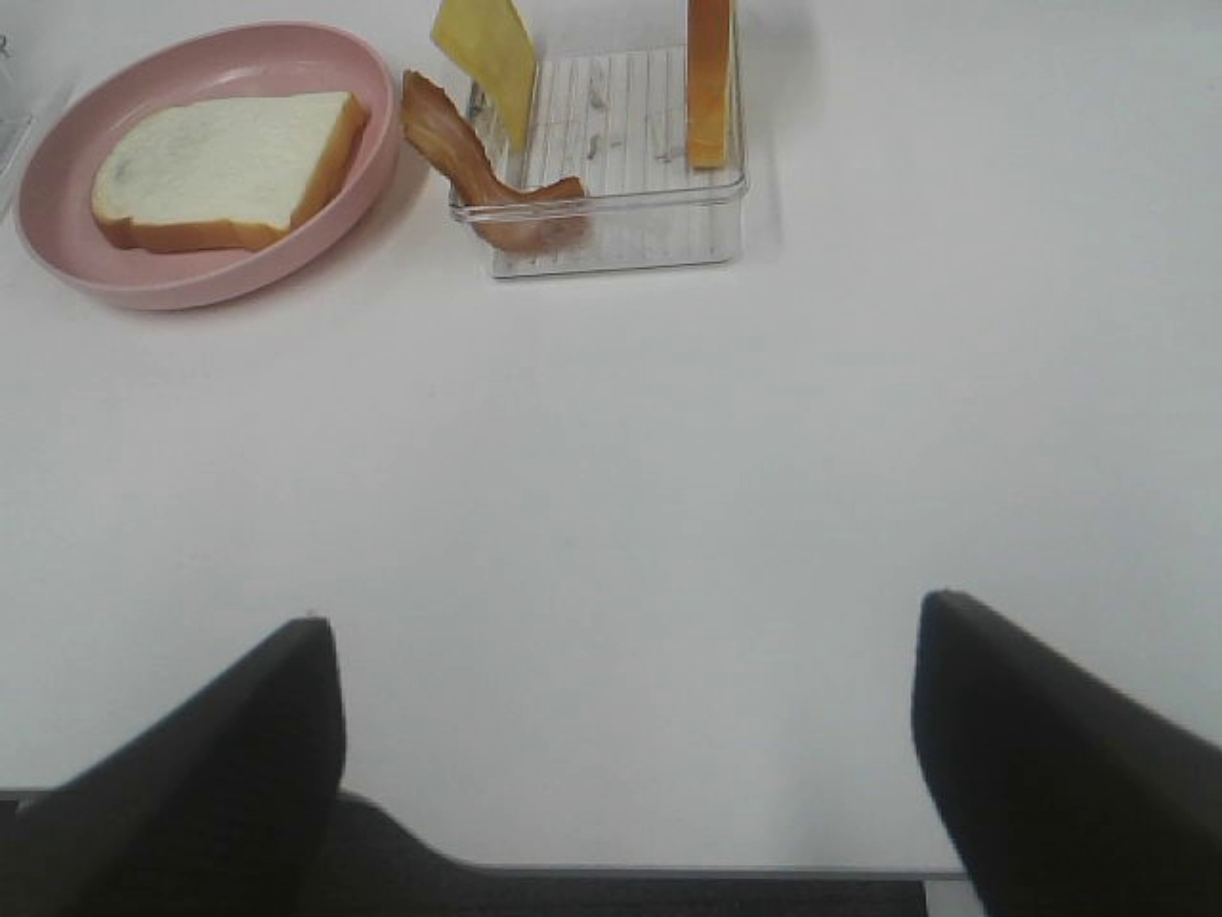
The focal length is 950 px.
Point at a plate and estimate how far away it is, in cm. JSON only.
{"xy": [270, 58], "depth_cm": 56.9}
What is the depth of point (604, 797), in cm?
31.8
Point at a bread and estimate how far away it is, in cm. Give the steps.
Location: (218, 172)
Edges: (94, 182), (346, 167)
Size in pixels = sqrt((346 - 94)^2 + (182 - 167)^2) = 252 px
Actual size: about 13.0 cm
Depth = focal length * actual size / size in pixels = 950 * 13.0 / 252 = 49.0 cm
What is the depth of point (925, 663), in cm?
11.6
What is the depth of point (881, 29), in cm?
52.9
